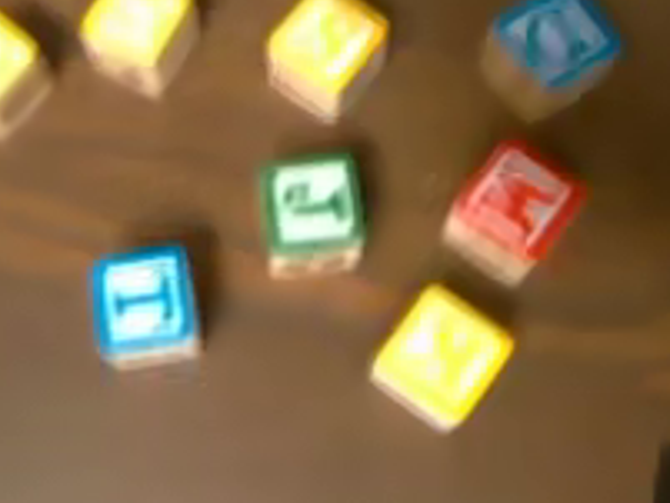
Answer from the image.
Query: What depth would a depth sensor at the camera report for point (68,441) in cm? No need to be exact.
Result: 37 cm
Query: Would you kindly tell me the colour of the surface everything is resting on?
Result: The surface is dark brown.
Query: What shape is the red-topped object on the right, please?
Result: A cube.
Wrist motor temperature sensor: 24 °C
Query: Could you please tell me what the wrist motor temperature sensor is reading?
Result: The wrist motor temperature sensor is reading 24 °C.
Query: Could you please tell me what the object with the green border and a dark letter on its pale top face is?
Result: It is a wooden alphabet block.
Query: Based on this photo, what's the distance between the yellow block @ (441,351) and point (105,88) in cm? No need to be exact.
Result: 15 cm
